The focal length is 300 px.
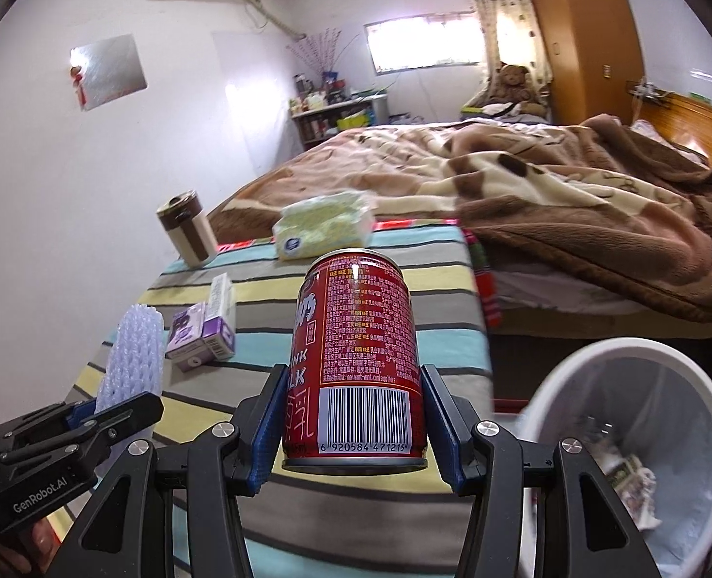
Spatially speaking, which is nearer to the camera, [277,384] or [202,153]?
[277,384]

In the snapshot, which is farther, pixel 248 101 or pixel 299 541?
pixel 248 101

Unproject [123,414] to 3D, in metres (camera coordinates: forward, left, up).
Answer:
(0.108, 0.119, -0.063)

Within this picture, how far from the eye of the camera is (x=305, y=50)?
2.06m

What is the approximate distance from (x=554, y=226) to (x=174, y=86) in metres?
1.80

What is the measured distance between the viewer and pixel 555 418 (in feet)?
0.65

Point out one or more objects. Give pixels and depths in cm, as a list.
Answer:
- bed (528, 186): 55.3 cm
- red milk can (353, 355): 9.1 cm

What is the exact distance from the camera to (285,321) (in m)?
0.32

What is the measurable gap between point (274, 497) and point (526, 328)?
49.1cm

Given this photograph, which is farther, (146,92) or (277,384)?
(146,92)

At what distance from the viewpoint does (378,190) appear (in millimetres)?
737

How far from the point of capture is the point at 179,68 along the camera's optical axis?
110.8cm

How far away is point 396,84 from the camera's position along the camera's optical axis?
7.004ft

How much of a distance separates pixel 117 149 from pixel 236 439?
1517mm

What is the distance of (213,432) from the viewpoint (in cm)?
7.0

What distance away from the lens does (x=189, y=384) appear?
0.27 m

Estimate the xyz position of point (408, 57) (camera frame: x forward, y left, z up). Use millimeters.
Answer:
(1954, -452, 1980)

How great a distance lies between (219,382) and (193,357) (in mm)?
45
